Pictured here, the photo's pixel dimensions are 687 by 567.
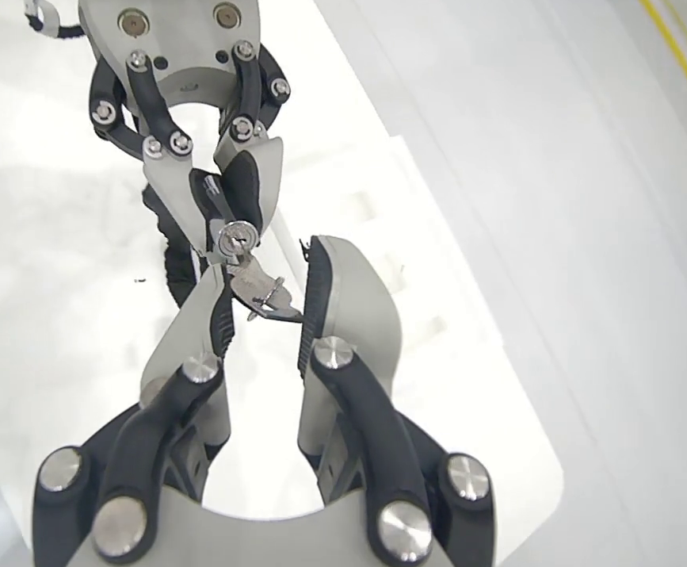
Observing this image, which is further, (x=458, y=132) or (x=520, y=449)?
(x=458, y=132)

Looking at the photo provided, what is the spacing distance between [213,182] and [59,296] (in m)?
0.319

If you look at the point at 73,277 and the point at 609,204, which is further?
the point at 609,204

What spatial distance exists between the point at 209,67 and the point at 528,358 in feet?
4.718

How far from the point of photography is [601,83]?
5.911 ft

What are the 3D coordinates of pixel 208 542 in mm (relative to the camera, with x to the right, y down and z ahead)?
(-20, 39, 56)

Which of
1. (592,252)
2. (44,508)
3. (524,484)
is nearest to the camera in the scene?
(44,508)

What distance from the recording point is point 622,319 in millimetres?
1592

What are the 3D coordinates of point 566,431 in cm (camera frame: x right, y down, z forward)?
(74.0, 49.6, 139.7)

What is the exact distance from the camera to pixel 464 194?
4.530ft

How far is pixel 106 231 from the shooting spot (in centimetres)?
38.8

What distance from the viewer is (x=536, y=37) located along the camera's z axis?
1682 mm

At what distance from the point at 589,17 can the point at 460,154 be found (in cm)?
120.9

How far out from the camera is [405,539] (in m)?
0.059

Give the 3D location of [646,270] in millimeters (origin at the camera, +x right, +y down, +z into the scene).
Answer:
(1231, -57, 1699)

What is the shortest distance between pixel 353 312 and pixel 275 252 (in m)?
0.379

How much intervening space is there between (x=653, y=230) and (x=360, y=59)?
4.733 ft

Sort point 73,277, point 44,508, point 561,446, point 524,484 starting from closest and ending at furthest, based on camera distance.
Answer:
1. point 44,508
2. point 73,277
3. point 524,484
4. point 561,446

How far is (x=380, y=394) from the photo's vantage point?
0.270ft

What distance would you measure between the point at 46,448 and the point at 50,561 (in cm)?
40.7

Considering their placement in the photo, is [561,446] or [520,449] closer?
[520,449]

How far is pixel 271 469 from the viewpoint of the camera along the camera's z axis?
43.2 centimetres

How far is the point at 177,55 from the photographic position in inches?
5.62
